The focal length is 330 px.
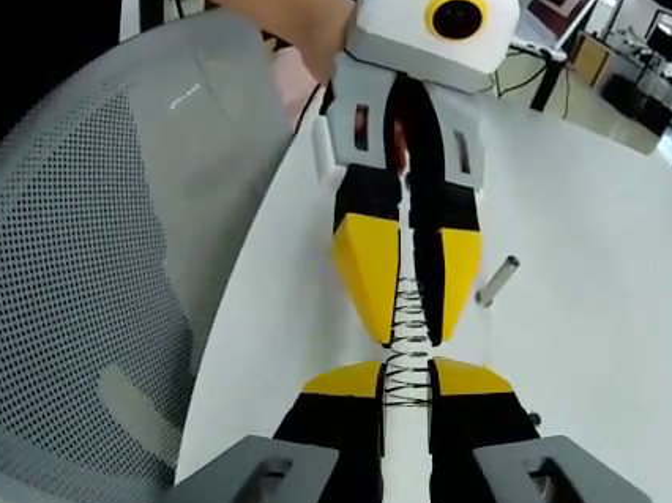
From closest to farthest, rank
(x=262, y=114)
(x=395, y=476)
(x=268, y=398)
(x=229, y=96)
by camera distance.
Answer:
(x=395, y=476) → (x=268, y=398) → (x=229, y=96) → (x=262, y=114)

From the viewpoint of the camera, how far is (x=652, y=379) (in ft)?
0.678

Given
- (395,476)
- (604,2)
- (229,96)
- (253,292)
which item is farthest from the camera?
(604,2)

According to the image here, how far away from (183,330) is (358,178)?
192mm

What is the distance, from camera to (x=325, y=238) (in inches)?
11.53

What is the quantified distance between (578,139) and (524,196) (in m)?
0.313

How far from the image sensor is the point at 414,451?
0.187 metres

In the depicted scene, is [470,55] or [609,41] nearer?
[470,55]

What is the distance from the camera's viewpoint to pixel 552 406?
204mm

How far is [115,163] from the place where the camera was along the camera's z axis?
0.186m

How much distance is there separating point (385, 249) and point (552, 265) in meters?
0.268

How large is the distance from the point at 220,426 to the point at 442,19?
255 millimetres

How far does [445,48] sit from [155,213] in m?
0.217

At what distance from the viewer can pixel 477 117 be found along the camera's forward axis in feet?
0.501

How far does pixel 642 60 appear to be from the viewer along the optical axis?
8.731ft

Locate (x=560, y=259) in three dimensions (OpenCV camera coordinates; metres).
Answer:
(0.239, 0.014, 0.301)

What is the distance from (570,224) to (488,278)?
6.70 inches

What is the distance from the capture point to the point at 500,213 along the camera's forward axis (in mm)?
336

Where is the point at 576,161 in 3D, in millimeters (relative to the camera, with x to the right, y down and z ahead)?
(400, -146, 441)

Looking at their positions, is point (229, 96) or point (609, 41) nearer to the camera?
point (229, 96)

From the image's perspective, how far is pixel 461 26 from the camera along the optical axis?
111 mm

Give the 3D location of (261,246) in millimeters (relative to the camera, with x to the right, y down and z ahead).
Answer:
(-64, -3, 280)

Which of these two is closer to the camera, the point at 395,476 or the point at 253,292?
the point at 395,476
